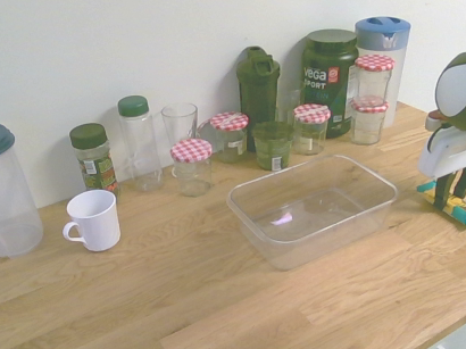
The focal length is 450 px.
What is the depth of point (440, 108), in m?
0.601
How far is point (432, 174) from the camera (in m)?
0.722
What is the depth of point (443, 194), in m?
0.799
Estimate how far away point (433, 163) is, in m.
0.709
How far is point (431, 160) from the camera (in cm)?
71.1
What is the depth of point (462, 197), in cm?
82.2
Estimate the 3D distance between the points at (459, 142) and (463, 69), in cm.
17.7
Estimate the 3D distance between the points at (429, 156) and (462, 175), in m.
0.141
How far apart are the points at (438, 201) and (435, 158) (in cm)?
14.8
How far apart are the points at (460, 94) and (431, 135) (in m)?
0.135
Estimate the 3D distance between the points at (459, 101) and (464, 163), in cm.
21.4
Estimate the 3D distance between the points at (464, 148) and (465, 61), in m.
0.208
